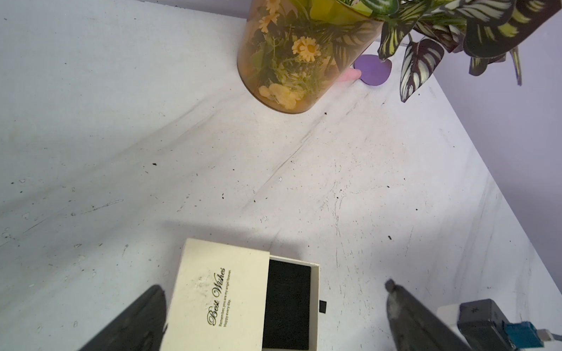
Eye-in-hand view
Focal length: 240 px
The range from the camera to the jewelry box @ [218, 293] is 21cm.
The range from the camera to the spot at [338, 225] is 33cm.
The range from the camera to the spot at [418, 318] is 8cm.
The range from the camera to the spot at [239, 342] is 20cm.
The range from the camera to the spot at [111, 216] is 22cm.
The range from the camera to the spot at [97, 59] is 27cm.
